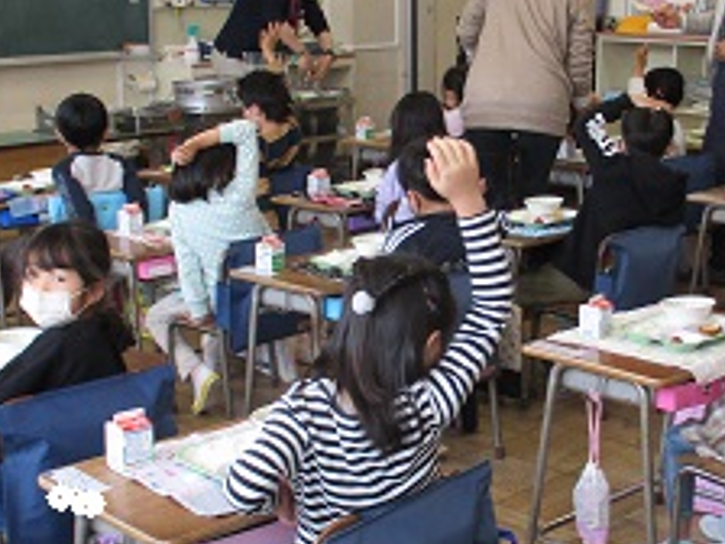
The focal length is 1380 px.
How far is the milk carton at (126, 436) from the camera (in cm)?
286.3
